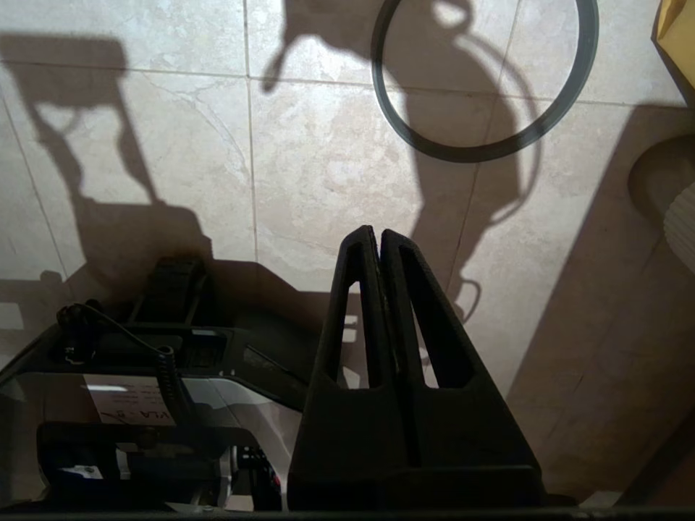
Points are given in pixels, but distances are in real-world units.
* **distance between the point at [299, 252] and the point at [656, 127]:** 50.4 centimeters
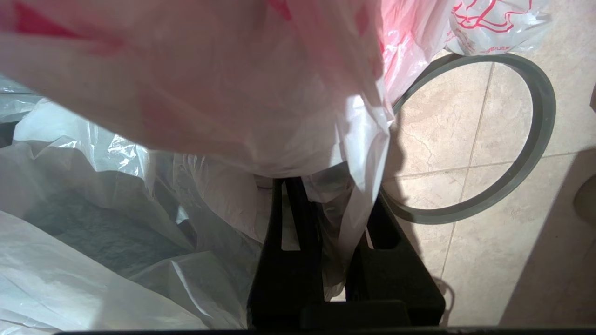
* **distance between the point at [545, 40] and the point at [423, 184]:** 22.4 centimeters
